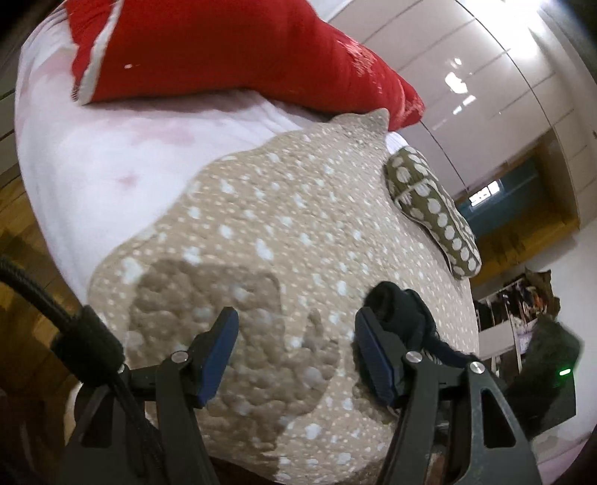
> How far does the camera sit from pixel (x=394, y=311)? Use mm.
about 193 mm
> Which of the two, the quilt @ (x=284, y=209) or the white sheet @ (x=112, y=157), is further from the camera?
the quilt
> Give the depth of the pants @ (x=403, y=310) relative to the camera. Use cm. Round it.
about 20 cm
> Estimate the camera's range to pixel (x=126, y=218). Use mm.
about 113 mm
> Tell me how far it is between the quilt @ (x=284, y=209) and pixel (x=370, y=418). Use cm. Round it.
about 23 cm
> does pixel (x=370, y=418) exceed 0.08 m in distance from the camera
yes
